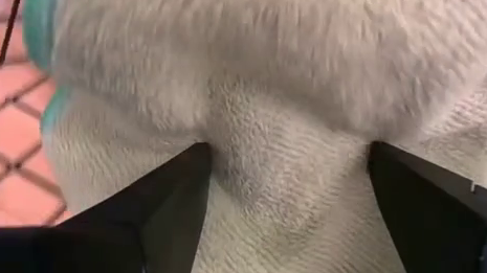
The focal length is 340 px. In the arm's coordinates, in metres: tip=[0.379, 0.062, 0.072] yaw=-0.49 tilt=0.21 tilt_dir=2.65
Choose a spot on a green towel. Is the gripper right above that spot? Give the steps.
Green towel: at (284, 136)
Going straight down, the gripper lands at: (296, 156)
Gap right in the picture: about -0.003 m
Gap up in the picture: about 0.008 m
Picture right, in the arm's axes = (cos(yaw), sin(yaw)) = (cos(-0.49), sin(-0.49)) = (0.882, -0.471)
Picture up, in the arm's axes = (-sin(yaw), cos(yaw)) = (0.471, 0.882)
Move = gap right * picture right + gap up * picture up = -0.003 * (0.882, -0.471) + 0.008 * (0.471, 0.882) = (0.001, 0.008) m
Target = tip + move = (0.379, 0.062) + (0.001, 0.008) = (0.380, 0.070) m
Distance to move = sqrt(0.001^2 + 0.008^2) = 0.008 m
Lined up (within 0.02 m)? 0.008 < 0.02, so yes
